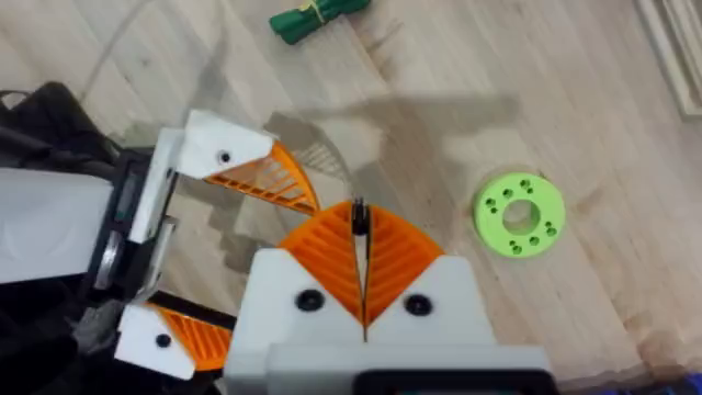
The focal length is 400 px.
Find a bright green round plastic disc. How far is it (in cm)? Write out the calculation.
Position in the image: (520, 239)
Edges: (474, 215), (564, 215)
Size in the image = 564 − 474 = 90 px
Actual size ≈ 8.9 cm
Distance = focal length × actual size / size in the image = 400 × 8.9 / 90 = 39.6 cm
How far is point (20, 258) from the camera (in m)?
0.200
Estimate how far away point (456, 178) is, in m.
0.422
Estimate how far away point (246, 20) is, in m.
0.401
